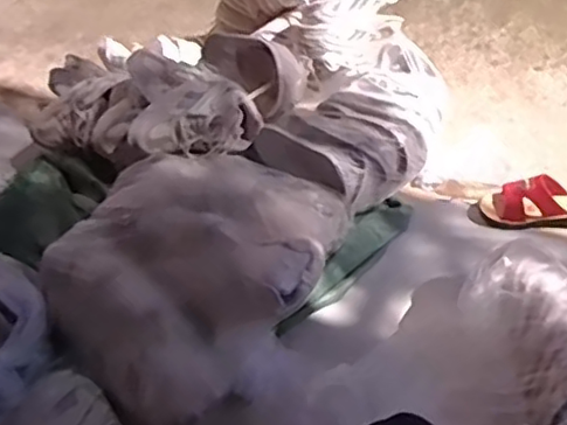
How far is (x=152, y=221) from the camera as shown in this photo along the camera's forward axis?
3.619 ft

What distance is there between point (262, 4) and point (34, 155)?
0.56 metres

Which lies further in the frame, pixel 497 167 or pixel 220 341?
pixel 497 167

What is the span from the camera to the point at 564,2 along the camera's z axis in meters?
1.83

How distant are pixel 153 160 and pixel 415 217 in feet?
1.57

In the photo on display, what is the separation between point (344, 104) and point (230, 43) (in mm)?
256

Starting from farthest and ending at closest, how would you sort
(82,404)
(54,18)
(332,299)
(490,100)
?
1. (54,18)
2. (490,100)
3. (332,299)
4. (82,404)

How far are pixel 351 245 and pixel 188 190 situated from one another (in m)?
0.31

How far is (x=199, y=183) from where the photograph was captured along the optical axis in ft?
3.80

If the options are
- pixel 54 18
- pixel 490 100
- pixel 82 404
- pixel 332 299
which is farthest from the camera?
pixel 54 18

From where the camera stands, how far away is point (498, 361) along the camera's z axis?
97.6cm

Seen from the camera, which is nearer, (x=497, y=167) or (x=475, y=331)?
(x=475, y=331)

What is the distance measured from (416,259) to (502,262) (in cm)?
23.0

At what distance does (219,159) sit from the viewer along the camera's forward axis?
48.59 inches

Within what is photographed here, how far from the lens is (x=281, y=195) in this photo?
116.4 centimetres

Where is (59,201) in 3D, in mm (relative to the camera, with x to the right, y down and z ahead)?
(-411, -20, 1363)

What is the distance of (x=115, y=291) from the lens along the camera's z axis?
105.9cm

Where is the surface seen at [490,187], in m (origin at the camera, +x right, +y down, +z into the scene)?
(0.413, -0.050, 1.392)

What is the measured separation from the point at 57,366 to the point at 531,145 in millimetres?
1008

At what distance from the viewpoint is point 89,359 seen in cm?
104.7

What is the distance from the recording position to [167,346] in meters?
1.05

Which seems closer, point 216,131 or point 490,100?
point 216,131

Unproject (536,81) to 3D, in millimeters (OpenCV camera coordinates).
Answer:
(582, -304, 1602)
